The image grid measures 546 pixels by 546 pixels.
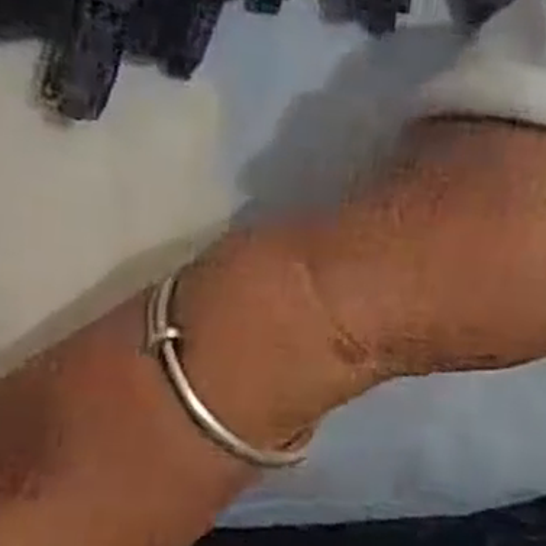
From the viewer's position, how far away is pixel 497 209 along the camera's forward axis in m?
0.209

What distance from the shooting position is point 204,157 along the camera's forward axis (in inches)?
13.17

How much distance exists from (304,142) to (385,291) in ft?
0.369

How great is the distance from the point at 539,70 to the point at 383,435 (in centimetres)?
13.0

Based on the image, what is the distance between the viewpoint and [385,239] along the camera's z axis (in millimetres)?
223

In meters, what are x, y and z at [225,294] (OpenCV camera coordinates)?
(-0.011, 0.005, 0.241)

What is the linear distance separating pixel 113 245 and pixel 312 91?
0.081 meters

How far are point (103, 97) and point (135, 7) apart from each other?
1.18 inches

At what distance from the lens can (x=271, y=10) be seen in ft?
1.083

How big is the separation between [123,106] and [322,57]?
0.067 metres

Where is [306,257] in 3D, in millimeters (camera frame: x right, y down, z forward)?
(8, -4, 234)

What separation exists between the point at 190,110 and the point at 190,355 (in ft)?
0.395

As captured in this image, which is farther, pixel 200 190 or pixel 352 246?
pixel 200 190

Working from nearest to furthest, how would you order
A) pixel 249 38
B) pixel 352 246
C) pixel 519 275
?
1. pixel 519 275
2. pixel 352 246
3. pixel 249 38

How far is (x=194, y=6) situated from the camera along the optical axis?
13.18 inches

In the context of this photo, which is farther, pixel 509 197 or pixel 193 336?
pixel 193 336

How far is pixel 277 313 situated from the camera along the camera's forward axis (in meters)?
0.231

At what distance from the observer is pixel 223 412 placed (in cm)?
23.9

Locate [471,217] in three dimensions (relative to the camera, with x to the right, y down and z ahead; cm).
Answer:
(4.2, -1.2, 21.2)

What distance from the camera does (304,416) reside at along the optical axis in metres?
0.241

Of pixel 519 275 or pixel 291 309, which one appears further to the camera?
pixel 291 309

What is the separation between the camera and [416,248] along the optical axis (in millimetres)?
218

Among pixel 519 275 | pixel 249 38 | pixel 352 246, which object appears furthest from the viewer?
pixel 249 38
